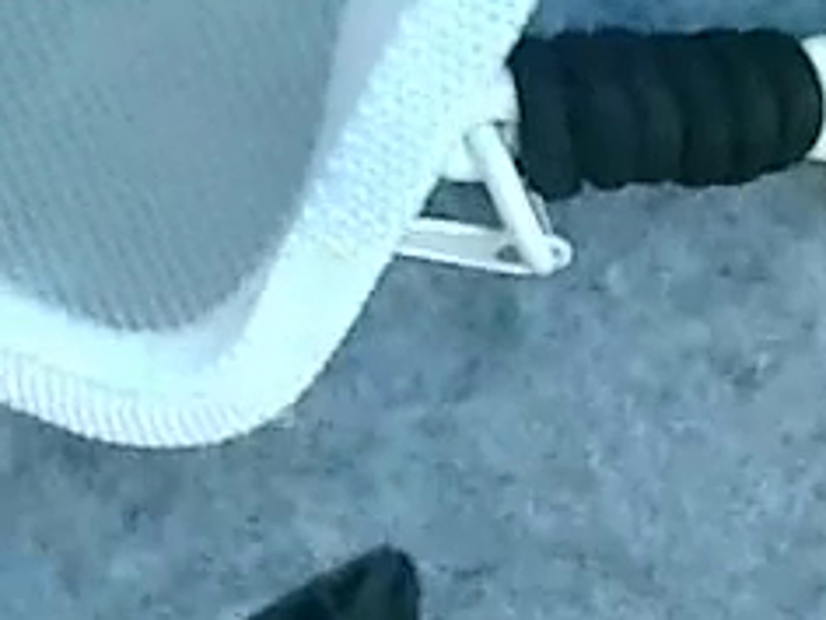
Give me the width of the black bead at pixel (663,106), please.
I'd estimate 0.6 inches.
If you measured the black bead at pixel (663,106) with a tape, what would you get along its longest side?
My estimate is 1.3 inches.
